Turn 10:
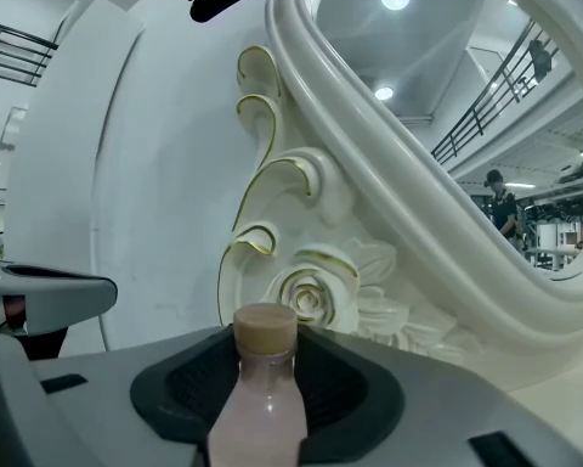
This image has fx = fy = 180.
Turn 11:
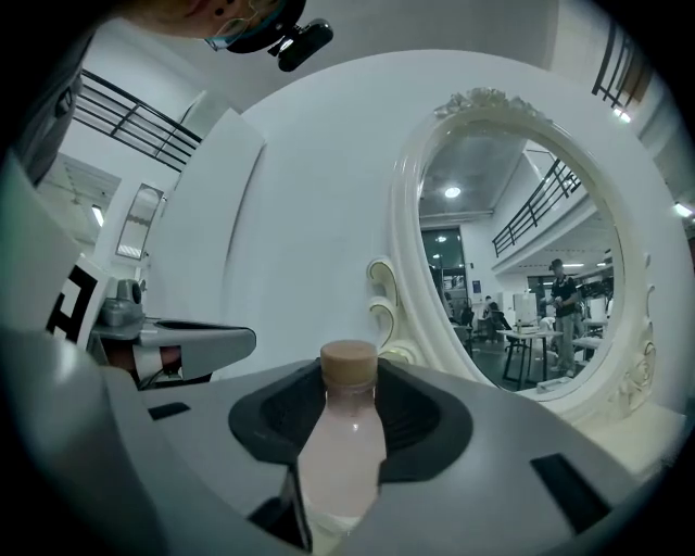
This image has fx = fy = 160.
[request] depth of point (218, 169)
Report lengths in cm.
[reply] Roughly 45.4 centimeters.
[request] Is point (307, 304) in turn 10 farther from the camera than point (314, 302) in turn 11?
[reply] No.
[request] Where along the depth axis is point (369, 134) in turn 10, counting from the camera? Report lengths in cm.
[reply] Roughly 10.6 centimeters.
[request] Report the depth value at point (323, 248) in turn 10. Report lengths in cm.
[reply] Roughly 12.4 centimeters.
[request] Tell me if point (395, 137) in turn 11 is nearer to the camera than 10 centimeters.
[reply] No.
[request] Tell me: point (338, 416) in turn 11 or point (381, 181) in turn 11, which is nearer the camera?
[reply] Point (338, 416) in turn 11.
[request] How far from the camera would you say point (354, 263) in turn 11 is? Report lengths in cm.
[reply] Roughly 31.2 centimeters.
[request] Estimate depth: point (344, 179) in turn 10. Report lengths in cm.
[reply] Roughly 12.0 centimeters.
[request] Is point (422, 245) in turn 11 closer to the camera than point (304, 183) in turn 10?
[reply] No.
